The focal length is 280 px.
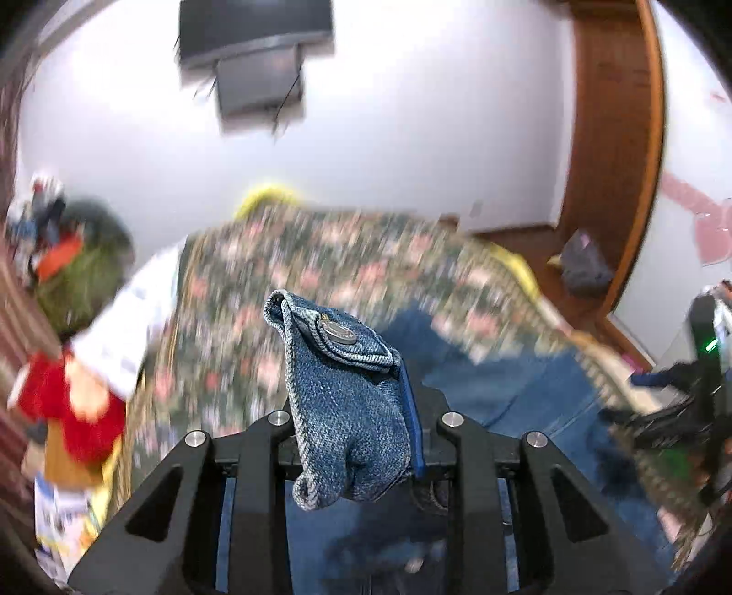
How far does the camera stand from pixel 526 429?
243 mm

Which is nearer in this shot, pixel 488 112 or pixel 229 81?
pixel 229 81

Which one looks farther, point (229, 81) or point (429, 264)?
point (229, 81)

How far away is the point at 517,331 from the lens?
1.267 feet

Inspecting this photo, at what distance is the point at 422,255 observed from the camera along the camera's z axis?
0.585 m

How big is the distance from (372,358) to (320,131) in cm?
141.9

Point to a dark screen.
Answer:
[256,32]

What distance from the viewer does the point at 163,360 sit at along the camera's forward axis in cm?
40.6

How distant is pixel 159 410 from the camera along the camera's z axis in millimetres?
303

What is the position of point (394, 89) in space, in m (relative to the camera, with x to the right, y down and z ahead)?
(0.143, -1.064, 1.171)

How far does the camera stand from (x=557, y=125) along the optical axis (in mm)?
1468

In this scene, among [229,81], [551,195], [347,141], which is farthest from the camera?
[551,195]

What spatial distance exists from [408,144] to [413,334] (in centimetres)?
136.0

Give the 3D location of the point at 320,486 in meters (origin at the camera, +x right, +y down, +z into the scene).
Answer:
(-0.012, 0.051, 0.061)

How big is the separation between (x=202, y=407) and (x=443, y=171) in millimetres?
1640

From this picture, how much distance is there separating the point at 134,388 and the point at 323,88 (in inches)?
55.12

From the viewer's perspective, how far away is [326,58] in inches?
39.27

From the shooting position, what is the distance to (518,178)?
5.492ft
